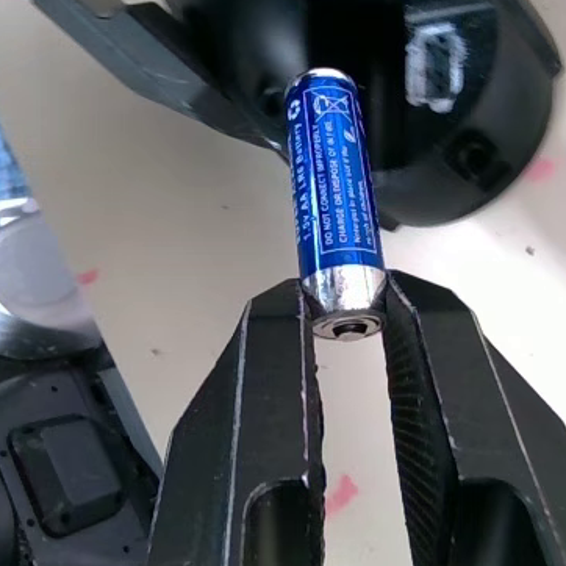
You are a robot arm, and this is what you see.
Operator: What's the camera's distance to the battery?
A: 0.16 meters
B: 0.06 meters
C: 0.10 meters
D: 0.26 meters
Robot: C
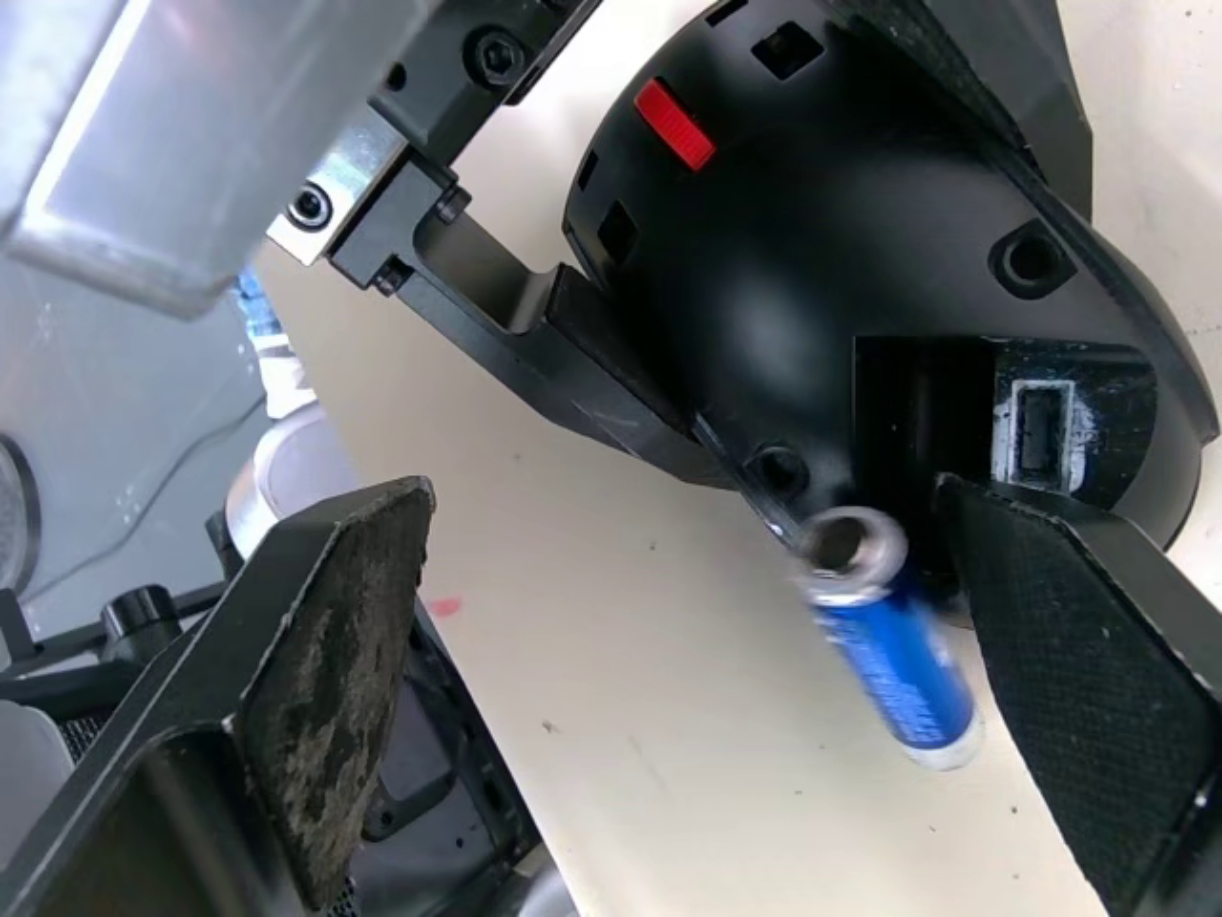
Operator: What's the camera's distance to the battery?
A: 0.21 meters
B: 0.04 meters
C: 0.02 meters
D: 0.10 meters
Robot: D
